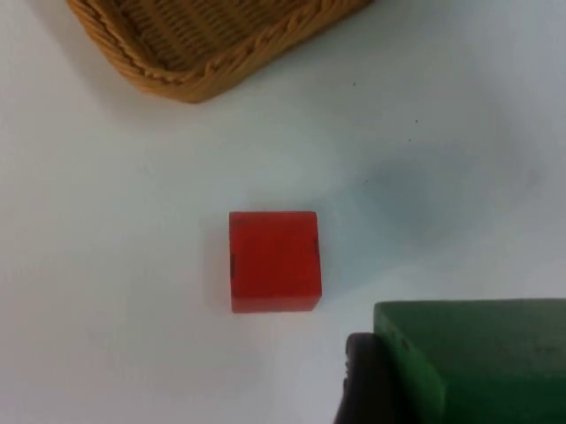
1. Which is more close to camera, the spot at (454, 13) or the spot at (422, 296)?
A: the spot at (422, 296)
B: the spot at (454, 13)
A
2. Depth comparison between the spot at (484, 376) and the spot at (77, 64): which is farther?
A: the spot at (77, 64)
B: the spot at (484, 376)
A
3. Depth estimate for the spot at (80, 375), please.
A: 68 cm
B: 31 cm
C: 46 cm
B
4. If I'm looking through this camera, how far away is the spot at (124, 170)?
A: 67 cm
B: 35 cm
B
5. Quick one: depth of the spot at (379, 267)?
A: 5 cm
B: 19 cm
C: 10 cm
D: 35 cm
D
